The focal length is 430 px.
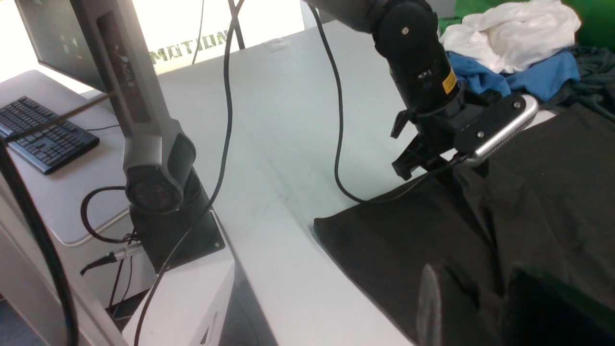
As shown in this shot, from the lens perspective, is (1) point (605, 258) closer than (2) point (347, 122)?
Yes

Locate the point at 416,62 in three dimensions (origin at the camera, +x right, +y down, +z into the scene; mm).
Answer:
(103, -110, 410)

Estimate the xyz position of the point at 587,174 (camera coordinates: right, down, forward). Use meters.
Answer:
(0.351, -0.006, 0.548)

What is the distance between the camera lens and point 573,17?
66.9 centimetres

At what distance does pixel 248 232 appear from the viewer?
55.5cm

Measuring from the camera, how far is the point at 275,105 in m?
0.76

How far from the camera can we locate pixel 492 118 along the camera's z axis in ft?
1.39

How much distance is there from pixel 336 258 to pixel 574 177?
1.043ft

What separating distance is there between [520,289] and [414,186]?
46.3cm

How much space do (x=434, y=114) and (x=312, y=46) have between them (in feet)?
1.68

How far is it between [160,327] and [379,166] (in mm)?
343

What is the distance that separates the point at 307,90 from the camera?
0.78 meters

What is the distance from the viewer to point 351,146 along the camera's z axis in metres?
0.65

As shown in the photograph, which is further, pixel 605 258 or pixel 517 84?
pixel 517 84

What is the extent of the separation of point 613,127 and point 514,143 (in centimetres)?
14.1

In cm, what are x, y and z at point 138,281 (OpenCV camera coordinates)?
(-21.6, 13.2, 56.2)

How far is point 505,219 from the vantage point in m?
0.51

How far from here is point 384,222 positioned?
53.0 centimetres

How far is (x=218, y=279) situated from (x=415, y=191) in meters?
0.27

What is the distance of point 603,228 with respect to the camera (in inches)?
19.16
